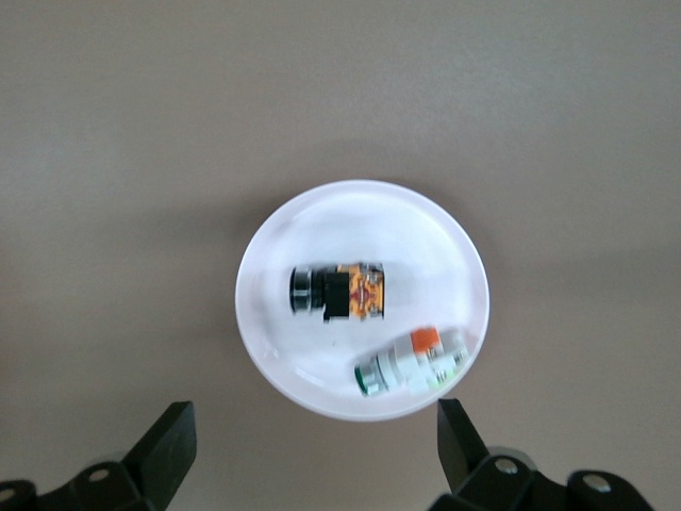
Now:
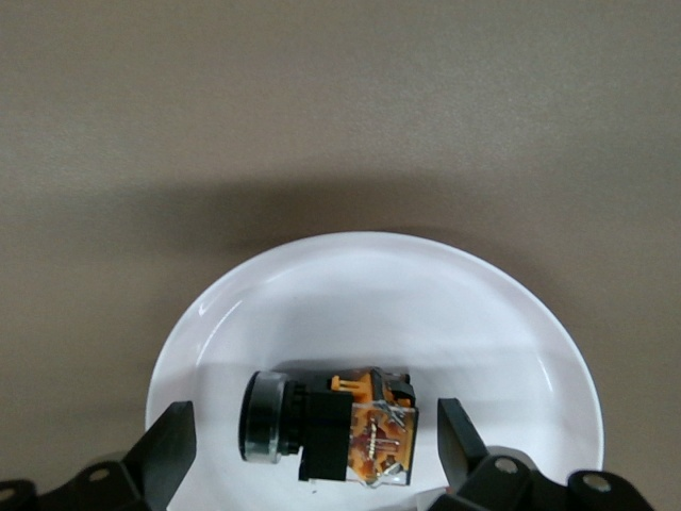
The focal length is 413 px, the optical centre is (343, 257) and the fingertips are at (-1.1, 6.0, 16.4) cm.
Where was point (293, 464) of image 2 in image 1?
[320, 313]
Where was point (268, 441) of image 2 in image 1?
[306, 302]
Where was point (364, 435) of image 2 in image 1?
[357, 293]
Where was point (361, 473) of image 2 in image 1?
[357, 313]
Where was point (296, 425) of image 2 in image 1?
[320, 290]
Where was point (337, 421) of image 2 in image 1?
[341, 285]
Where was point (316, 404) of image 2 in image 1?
[330, 278]
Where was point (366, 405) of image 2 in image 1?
[356, 275]
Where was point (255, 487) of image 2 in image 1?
[301, 333]
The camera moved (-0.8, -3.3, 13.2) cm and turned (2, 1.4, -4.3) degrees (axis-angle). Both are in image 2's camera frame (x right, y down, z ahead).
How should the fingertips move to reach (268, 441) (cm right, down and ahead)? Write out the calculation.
In image 1: (306, 302)
Lens distortion: small
With the camera's turn undone = (306, 302) rotated by (-2, -1.4, 4.3) degrees = (292, 313)
Disparity in y = 313 - 441 = -128 px
Pixels from centre = 313 - 257 = 56 px
Depth = (focal length · move down - pixels from centre · move ahead) / disparity = (413 · (-3.3) - 56 · 13.2) / (-128) = (-1362.9 - 739.2) / (-128) = -2102.1 / (-128) = 16.4 cm
Right of the camera = (x - centre x) · depth / focal length = (268 - 343) · 16.4 / 413 = -3.0 cm
Down from the camera = (y - centre y) · depth / focal length = (441 - 257) · 16.4 / 413 = 7.3 cm
Offset = (right, down, depth) - fingertips = (-3.0, 7.3, 16.4) - (-1.1, 6.0, 16.4) = (-1.9, 1.3, 0.0) cm
Between the fingers? maybe
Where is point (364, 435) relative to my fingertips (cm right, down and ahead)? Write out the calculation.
In image 1: (357, 293)
Lens distortion: small
With the camera's turn undone = (357, 293) rotated by (-2, -1.4, 4.3) degrees = (344, 308)
Disparity in y = 308 - 435 = -127 px
Pixels from centre = 308 - 257 = 51 px
Depth = (focal length · move down - pixels from centre · move ahead) / disparity = (413 · (-3.3) - 51 · 13.2) / (-127) = (-1362.9 - 673.2) / (-127) = -2036.1 / (-127) = 16.0 cm
Right of the camera = (x - centre x) · depth / focal length = (364 - 343) · 16.0 / 413 = 0.8 cm
Down from the camera = (y - centre y) · depth / focal length = (435 - 257) · 16.0 / 413 = 6.9 cm
Offset = (right, down, depth) - fingertips = (0.8, 6.9, 16.0) - (-1.1, 6.0, 16.4) = (1.9, 0.9, -0.4) cm
Between the fingers? yes
